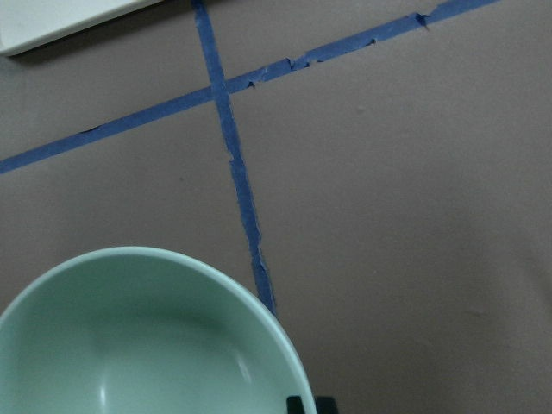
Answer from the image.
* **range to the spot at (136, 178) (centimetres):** 26
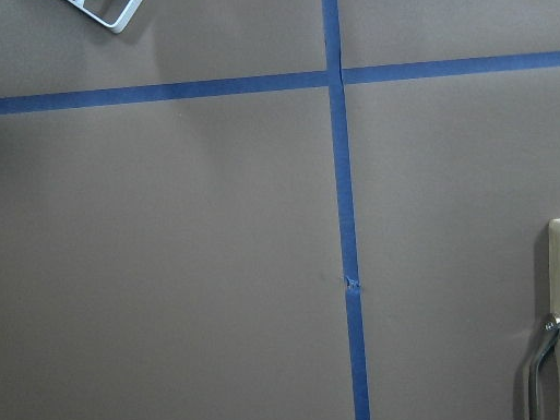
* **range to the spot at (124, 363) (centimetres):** 32
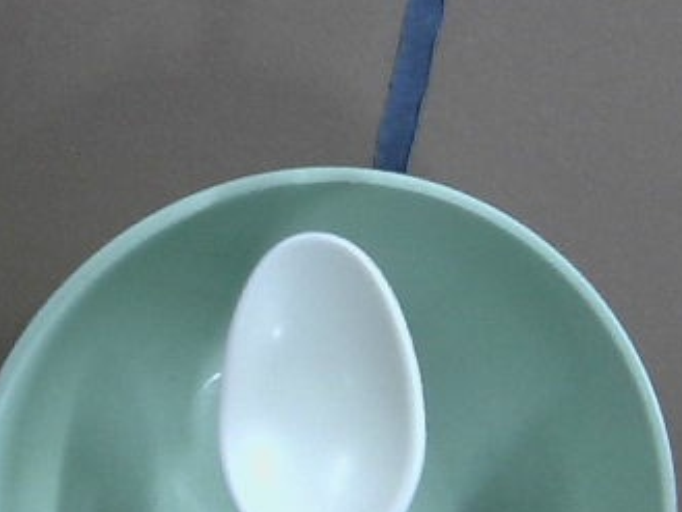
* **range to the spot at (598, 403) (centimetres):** 20
